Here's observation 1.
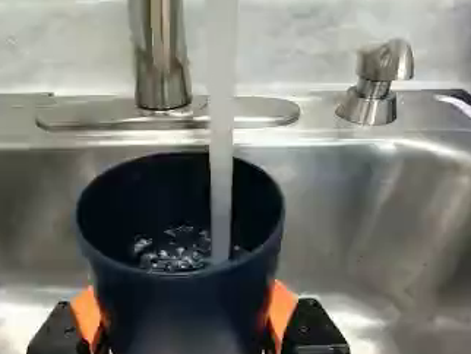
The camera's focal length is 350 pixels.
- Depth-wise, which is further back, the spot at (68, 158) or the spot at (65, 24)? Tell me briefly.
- The spot at (65, 24), I'd say.
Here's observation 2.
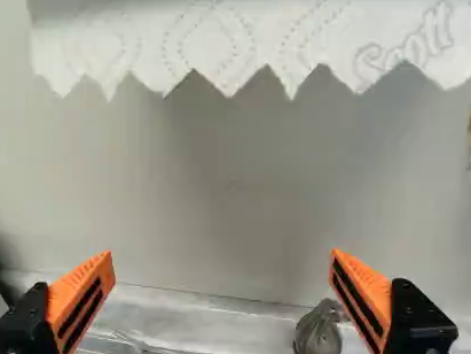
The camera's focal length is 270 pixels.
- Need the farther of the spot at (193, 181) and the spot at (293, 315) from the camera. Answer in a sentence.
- It's the spot at (293, 315).
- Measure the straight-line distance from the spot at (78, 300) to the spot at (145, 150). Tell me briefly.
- approx 0.229 m
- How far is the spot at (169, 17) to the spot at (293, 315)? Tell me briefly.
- About 0.416 m apart.
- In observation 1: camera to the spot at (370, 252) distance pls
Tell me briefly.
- 0.374 m.
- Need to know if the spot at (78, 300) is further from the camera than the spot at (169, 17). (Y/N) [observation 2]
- Y.
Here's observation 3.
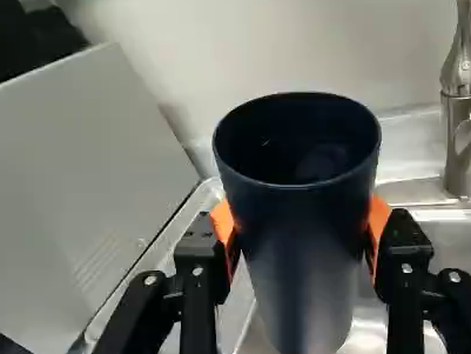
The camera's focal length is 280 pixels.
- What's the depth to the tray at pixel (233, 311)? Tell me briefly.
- Approximately 0.376 m.
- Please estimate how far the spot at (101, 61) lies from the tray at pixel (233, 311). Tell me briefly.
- About 0.403 m, straight-line.
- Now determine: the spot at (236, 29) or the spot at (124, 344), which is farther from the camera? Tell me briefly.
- The spot at (236, 29), I'd say.
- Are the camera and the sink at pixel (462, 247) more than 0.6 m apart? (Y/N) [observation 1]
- N.
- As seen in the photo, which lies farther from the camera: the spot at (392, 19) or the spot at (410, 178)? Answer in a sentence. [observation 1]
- I think the spot at (392, 19).
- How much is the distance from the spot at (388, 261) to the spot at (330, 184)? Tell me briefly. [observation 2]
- Somewhere around 0.136 m.
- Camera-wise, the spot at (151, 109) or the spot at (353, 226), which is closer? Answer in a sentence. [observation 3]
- The spot at (353, 226) is nearer.
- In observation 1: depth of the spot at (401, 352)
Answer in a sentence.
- I'd estimate 0.363 m.
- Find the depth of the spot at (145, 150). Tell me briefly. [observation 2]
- Close to 0.334 m.
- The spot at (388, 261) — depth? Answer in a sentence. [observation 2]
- That's 0.356 m.
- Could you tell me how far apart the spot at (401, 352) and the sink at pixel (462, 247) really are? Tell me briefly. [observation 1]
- Straight line: 0.127 m.
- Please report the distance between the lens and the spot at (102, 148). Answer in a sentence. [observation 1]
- The camera is 0.319 m from the spot at (102, 148).
